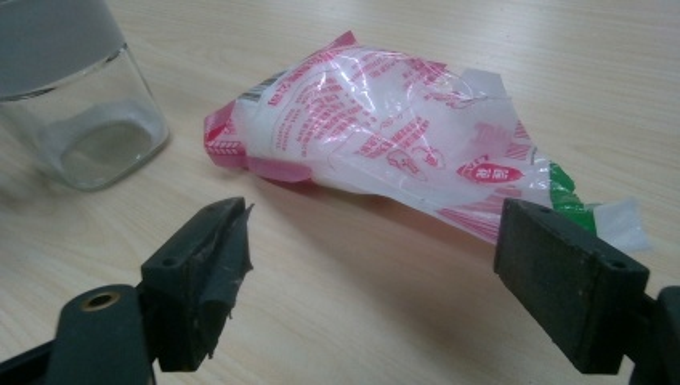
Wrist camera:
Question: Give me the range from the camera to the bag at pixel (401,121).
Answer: Roughly 16.6 cm from the viewpoint.

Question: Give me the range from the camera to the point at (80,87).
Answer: Roughly 19.3 cm from the viewpoint.

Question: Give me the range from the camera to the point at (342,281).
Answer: Roughly 16.6 cm from the viewpoint.

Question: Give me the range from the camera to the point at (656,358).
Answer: Roughly 5.9 cm from the viewpoint.

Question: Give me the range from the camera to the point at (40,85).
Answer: Roughly 17.7 cm from the viewpoint.

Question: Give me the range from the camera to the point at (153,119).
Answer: Roughly 23.1 cm from the viewpoint.

